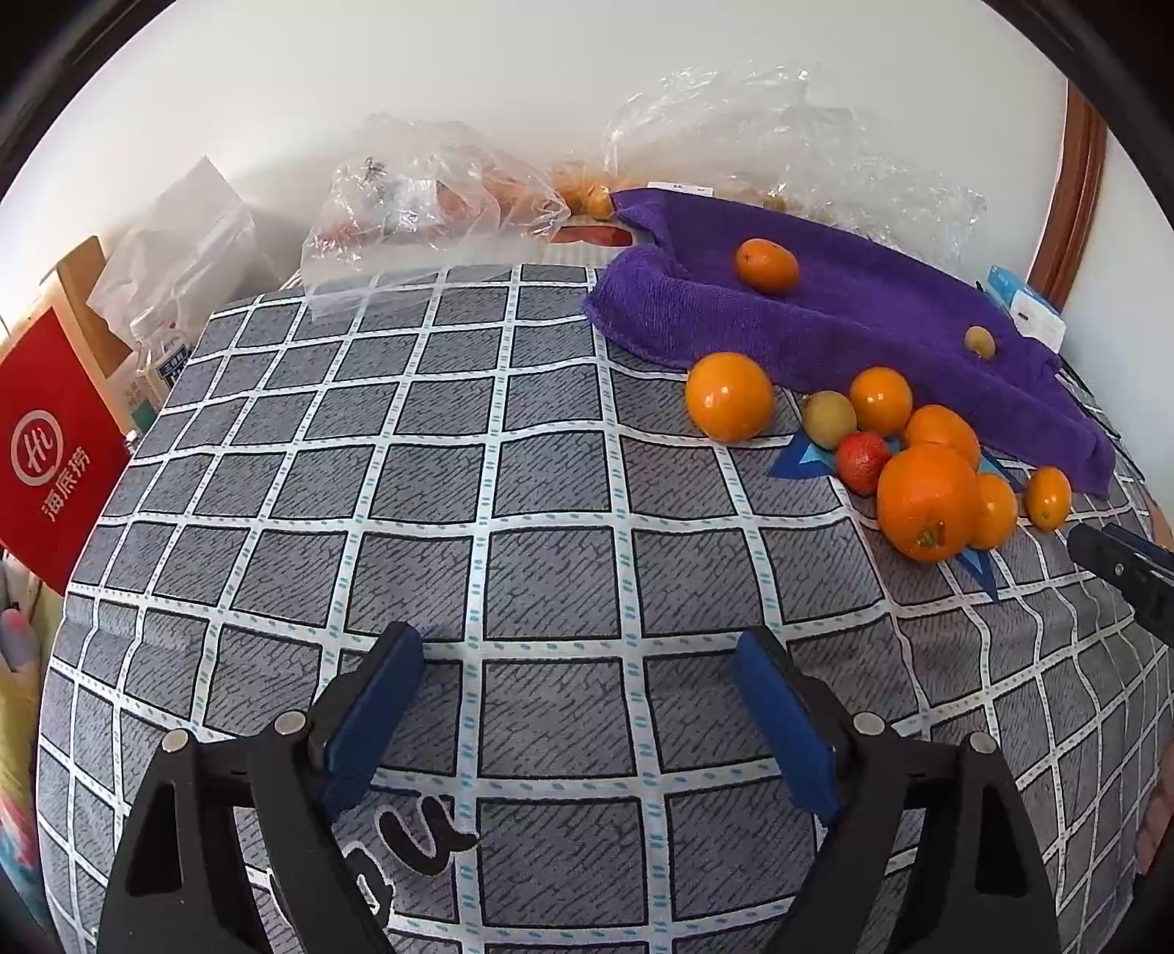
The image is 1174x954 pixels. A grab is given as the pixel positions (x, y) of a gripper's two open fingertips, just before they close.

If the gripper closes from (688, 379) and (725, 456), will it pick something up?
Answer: Yes

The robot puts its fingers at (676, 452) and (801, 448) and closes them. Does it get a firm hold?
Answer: No

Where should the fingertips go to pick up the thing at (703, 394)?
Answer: [[641, 404], [798, 421]]

